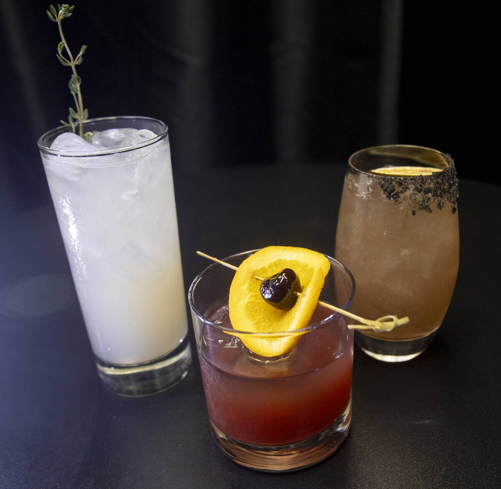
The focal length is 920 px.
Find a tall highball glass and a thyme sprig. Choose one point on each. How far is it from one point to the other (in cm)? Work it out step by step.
Tall highball glass: pixel (124, 250), depth: about 50.5 cm
Thyme sprig: pixel (74, 76), depth: about 49.9 cm
Gap across the image: about 9.8 cm
Depth gap = 50.5 - 49.9 = 0.6 cm
Total distance = sqrt(gap across the image^2 + depth gap^2) = sqrt(9.8^2 + 0.6^2) = 9.8 cm
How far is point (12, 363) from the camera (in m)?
0.547
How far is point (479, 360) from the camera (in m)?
0.522
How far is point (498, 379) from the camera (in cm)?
50.5
